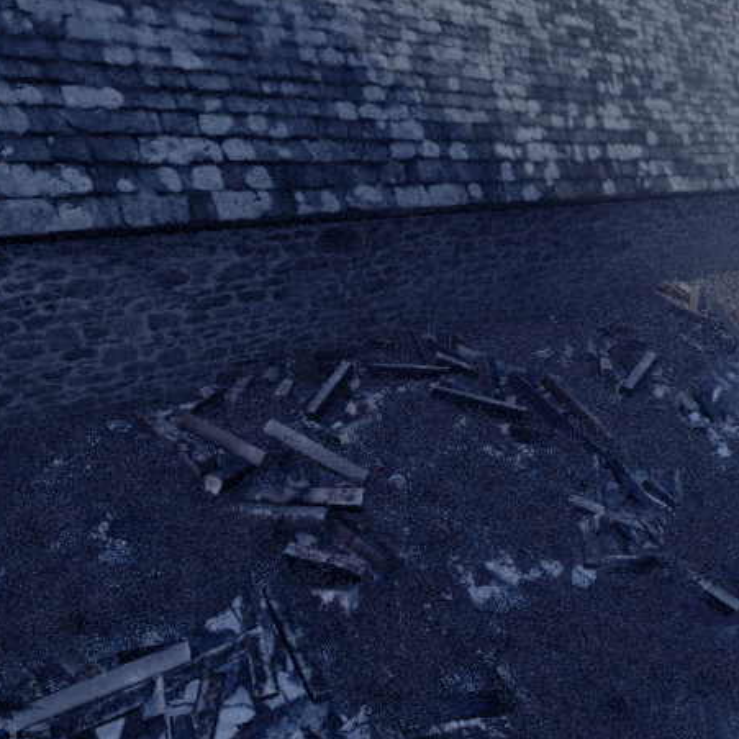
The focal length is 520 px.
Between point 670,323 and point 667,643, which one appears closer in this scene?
point 667,643

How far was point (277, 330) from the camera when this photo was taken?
7836mm

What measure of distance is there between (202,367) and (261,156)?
2863 millimetres

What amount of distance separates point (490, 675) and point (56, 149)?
22.5 feet

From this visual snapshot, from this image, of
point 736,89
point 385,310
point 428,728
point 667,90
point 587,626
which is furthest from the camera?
point 736,89

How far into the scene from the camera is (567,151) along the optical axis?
9.29 metres

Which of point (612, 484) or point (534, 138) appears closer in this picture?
point (612, 484)

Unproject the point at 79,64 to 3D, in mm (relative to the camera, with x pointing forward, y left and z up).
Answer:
(5885, 2901, 3013)

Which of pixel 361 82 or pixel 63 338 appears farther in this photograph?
pixel 361 82

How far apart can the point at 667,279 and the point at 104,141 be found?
12689 millimetres

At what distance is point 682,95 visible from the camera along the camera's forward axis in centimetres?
1140

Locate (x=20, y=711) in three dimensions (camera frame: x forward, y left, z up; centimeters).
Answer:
(434, 296, -294)

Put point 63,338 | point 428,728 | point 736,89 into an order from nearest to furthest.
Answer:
point 428,728 → point 63,338 → point 736,89

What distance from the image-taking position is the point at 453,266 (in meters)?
8.93

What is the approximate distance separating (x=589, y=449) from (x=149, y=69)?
7.64 meters

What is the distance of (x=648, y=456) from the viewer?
8.28 m

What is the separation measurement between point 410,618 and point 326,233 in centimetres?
496

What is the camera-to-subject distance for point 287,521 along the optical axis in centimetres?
591

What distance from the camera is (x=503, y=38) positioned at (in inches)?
352

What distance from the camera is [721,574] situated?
6.40 metres

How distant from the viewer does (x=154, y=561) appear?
5494 millimetres

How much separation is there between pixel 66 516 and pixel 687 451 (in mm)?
8927

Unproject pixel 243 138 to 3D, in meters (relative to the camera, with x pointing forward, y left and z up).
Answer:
(6.57, 1.44, 2.63)
